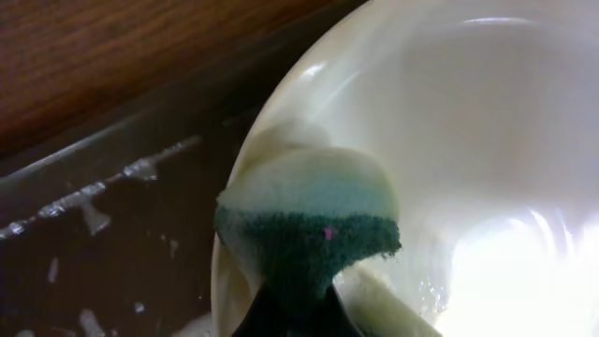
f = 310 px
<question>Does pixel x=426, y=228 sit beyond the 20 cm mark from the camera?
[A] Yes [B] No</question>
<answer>B</answer>
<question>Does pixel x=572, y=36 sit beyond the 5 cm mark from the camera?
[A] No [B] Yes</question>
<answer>B</answer>
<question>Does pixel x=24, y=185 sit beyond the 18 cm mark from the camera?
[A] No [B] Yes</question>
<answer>A</answer>
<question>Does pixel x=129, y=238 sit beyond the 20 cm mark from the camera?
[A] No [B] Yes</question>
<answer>A</answer>
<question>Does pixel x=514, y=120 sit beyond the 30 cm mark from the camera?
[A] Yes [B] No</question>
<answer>B</answer>
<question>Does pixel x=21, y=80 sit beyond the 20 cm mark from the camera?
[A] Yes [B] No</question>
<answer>B</answer>
